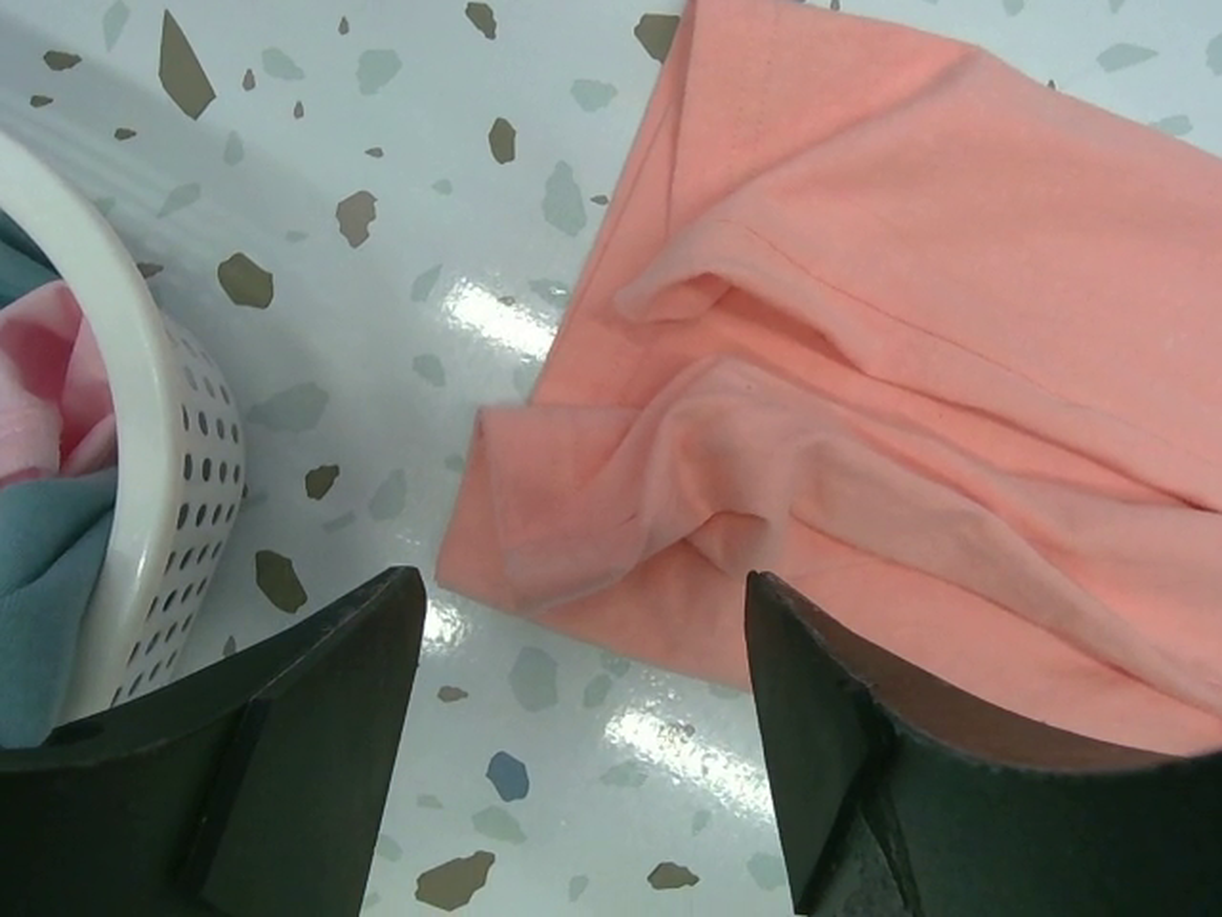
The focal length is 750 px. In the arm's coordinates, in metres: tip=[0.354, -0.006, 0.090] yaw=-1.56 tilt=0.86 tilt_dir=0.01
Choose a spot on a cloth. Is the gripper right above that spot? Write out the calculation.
Cloth: pixel (52, 520)
Going straight down, the gripper lands at: (592, 553)
Error right in the picture: about -0.096 m
Error up in the picture: about 0.013 m
Picture right, in the arm's axes = (cos(yaw), sin(yaw)) = (cos(-1.56), sin(-1.56)) = (0.011, -1.000)
Picture up, in the arm's axes = (-sin(yaw), cos(yaw)) = (1.000, 0.011)
Move = error right * picture right + error up * picture up = -0.096 * (0.011, -1.000) + 0.013 * (1.000, 0.011) = (0.012, 0.096) m
New position = tip + move = (0.354, -0.006) + (0.012, 0.096) = (0.366, 0.090) m
Distance to move = sqrt(0.012^2 + 0.096^2) = 0.097 m
Lined up (within 0.02 m)? 0.097 >= 0.02, so no
